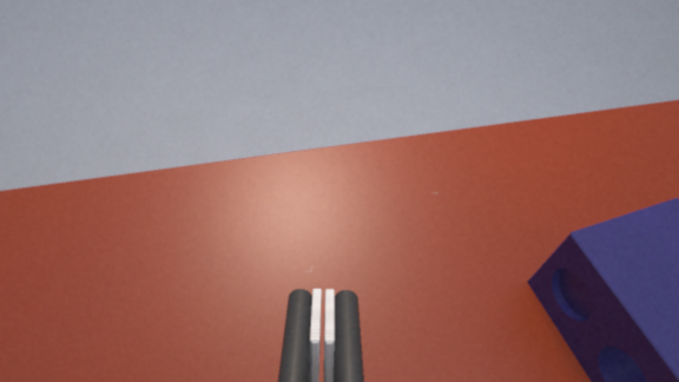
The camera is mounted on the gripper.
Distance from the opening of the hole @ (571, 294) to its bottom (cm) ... 0.3 cm
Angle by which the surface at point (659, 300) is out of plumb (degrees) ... 90 degrees
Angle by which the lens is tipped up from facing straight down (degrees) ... 36 degrees
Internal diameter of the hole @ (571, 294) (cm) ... 2.0 cm
